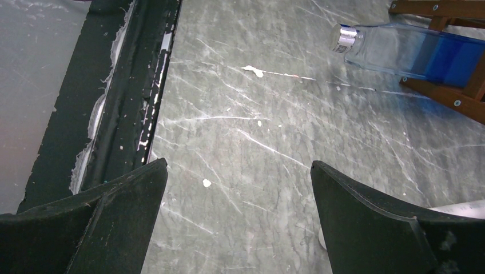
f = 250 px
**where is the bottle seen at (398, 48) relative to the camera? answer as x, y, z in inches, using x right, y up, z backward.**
[7.7, 4.4, -12.5]

